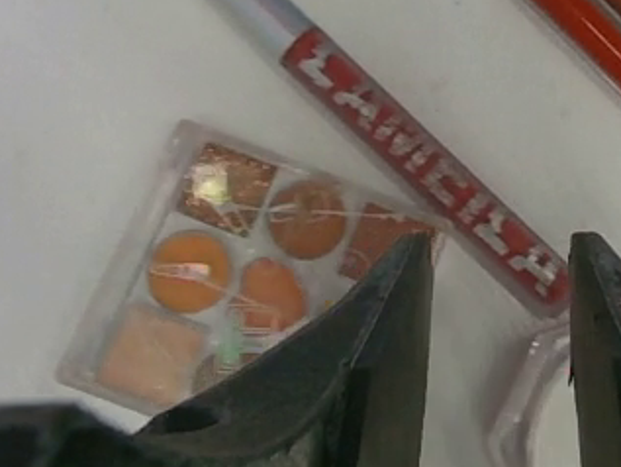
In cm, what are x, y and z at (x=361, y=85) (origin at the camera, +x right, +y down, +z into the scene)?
(1.3, -3.6, 20.9)

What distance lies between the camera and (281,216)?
212 mm

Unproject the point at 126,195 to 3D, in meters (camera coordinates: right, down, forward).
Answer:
(-0.043, -0.010, 0.220)

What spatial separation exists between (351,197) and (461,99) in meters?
0.039

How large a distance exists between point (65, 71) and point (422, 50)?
89 mm

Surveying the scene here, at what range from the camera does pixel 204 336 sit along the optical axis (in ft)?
0.687

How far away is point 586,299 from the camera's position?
11.4 cm

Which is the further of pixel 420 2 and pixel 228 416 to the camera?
pixel 420 2

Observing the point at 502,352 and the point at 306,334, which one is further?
the point at 502,352

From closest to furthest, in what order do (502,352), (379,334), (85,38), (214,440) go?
(214,440)
(379,334)
(502,352)
(85,38)

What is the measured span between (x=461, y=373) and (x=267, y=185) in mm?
66

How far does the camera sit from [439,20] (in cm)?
22.1

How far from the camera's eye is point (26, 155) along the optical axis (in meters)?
0.223

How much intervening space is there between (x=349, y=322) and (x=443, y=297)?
4.30 inches

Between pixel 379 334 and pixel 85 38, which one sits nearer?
pixel 379 334

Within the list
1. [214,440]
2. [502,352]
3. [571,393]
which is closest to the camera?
[214,440]

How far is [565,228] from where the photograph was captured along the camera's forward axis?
21.0 centimetres

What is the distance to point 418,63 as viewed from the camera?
22.0 cm

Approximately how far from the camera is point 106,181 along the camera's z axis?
8.70 inches

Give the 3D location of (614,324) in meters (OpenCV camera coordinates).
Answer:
(0.035, 0.011, 0.096)

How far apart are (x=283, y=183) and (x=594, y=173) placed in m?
0.079

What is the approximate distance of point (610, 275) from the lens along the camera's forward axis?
0.113m

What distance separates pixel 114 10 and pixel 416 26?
76mm
